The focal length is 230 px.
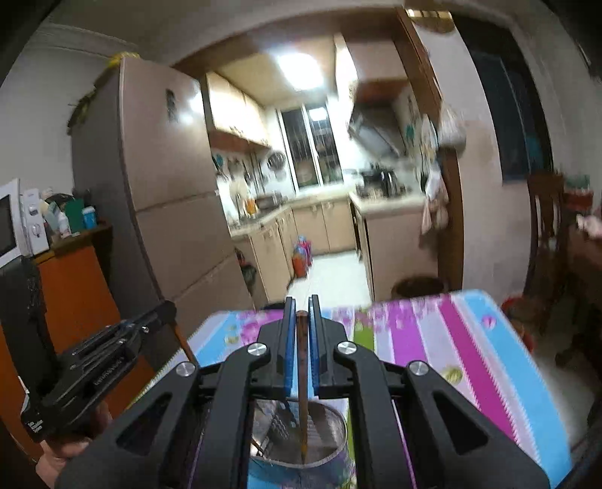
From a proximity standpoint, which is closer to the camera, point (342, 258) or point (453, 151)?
point (453, 151)

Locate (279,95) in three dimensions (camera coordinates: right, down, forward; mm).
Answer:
(-320, -2121, 2684)

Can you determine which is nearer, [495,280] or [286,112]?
[495,280]

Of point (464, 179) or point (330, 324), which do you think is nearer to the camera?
point (330, 324)

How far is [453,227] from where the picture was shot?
117.9 cm

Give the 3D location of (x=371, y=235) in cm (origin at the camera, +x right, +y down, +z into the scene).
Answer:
(46.0, -8.8, 150.0)

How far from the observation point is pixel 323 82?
2.467 metres

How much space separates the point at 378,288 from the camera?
5.341 feet

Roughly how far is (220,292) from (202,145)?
75.8cm

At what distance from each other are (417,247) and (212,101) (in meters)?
1.960

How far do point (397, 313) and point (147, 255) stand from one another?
798mm

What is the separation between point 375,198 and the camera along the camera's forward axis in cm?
183.4

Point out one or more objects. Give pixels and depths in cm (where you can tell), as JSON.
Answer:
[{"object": "brown chopstick", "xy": [302, 380]}, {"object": "tin cup", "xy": [326, 434]}, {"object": "tall fridge", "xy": [166, 195], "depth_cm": 78.3}]

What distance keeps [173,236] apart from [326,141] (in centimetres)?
299.0

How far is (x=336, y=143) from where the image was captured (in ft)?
10.377

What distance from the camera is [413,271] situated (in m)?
1.539

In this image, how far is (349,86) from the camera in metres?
1.511

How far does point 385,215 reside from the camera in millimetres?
1441
